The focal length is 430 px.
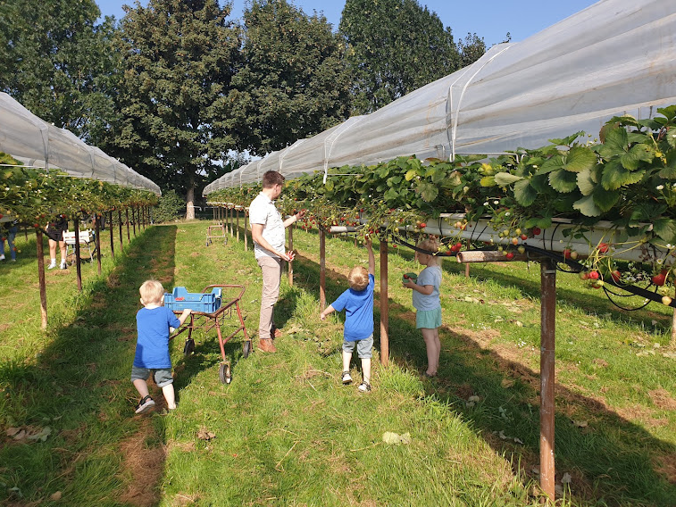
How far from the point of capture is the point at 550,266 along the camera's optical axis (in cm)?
253

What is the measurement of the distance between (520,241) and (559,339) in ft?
13.8

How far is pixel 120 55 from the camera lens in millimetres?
28328

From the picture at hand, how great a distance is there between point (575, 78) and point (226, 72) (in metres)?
32.5

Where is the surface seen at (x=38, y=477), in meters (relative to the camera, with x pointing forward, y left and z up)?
(3.11, 2.18, -1.63)

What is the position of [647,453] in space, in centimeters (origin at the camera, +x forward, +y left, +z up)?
(330, -239, -155)

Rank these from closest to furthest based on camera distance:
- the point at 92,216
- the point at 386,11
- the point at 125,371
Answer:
the point at 125,371 < the point at 92,216 < the point at 386,11

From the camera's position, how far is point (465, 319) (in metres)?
6.88

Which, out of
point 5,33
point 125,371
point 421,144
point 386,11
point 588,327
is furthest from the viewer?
point 386,11

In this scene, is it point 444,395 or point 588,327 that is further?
point 588,327

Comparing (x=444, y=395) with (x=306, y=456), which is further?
(x=444, y=395)

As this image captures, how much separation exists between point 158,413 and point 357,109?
31602 millimetres

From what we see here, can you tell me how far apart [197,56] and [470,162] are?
31.2 m

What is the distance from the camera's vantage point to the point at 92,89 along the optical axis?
31.0m

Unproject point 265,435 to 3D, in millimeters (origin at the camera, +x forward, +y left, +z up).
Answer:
(3656, 619, -1554)

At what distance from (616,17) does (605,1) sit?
10.5 inches

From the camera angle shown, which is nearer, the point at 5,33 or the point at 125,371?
the point at 125,371

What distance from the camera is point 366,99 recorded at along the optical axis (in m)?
33.5

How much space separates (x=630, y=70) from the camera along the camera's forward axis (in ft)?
6.65

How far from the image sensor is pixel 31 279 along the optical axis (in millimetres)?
9361

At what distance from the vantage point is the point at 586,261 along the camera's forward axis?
1865 millimetres

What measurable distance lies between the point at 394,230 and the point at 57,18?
3704cm

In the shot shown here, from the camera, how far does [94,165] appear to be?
9.88 m
